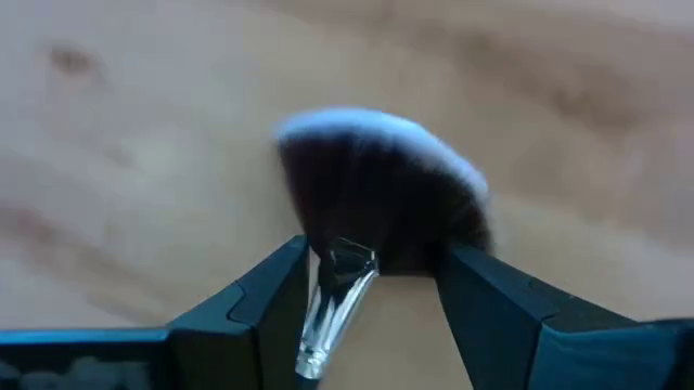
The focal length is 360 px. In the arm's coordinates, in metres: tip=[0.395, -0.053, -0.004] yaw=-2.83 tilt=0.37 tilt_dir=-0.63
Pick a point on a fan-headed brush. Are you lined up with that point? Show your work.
Fan-headed brush: at (378, 195)
Going straight down, the gripper lands at: (378, 252)
Gap right in the picture ≈ 0.000 m
Gap up in the picture ≈ 0.018 m
Picture right, in the arm's axes = (cos(yaw), sin(yaw)) = (cos(-2.83), sin(-2.83)) = (-0.952, -0.307)
Picture up, in the arm's axes = (-sin(yaw), cos(yaw)) = (0.307, -0.952)
Move = gap right · picture right + gap up · picture up = 0.000 · (-0.952, -0.307) + 0.018 · (0.307, -0.952) = (0.006, -0.017) m
Goal = tip + move = (0.395, -0.053) + (0.006, -0.017) = (0.401, -0.070) m
Distance to move = √(0.006² + (-0.017)²) = 0.018 m
Lined up (within 0.02 m)? 0.018 < 0.02, so yes
